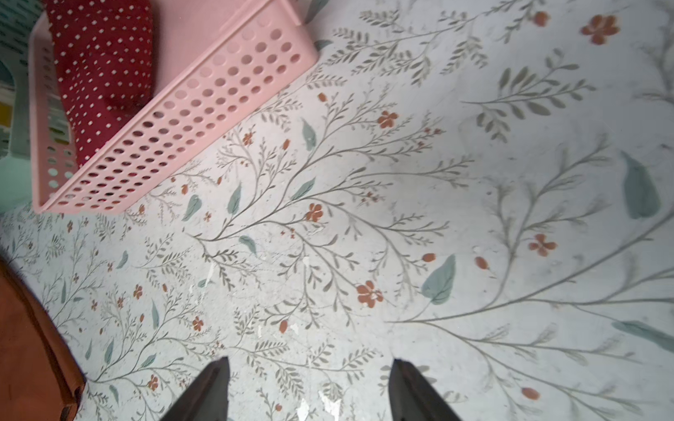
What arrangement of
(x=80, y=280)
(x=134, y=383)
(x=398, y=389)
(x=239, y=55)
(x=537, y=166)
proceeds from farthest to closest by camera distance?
(x=80, y=280)
(x=134, y=383)
(x=239, y=55)
(x=537, y=166)
(x=398, y=389)

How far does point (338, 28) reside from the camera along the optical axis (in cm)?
27.0

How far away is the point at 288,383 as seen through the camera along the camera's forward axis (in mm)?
227

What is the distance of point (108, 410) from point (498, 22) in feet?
1.77

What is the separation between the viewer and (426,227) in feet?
0.70

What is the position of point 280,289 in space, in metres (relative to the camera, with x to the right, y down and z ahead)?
(-0.053, 0.068, 0.248)

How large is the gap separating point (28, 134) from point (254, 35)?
36.8 centimetres

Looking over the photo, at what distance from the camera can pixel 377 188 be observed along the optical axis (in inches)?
9.09

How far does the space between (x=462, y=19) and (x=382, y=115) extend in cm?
8.8

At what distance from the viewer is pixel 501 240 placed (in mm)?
193

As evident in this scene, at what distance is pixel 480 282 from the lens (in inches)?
7.59

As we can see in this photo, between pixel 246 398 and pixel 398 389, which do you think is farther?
pixel 246 398

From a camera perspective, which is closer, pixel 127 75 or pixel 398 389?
pixel 398 389

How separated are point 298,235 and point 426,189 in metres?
0.11

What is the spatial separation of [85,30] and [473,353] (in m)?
0.50

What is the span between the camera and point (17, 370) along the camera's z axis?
0.38 meters

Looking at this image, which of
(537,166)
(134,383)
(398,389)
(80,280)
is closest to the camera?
(398,389)

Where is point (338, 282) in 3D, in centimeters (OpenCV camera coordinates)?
(0.0, 5.6, 22.9)

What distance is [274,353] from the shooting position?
237 millimetres

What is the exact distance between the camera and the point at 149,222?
0.34 meters

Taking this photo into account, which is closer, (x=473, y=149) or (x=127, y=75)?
(x=473, y=149)

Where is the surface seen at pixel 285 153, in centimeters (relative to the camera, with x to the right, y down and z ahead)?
(-5.2, -5.2, 27.2)

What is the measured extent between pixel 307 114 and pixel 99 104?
0.820 ft
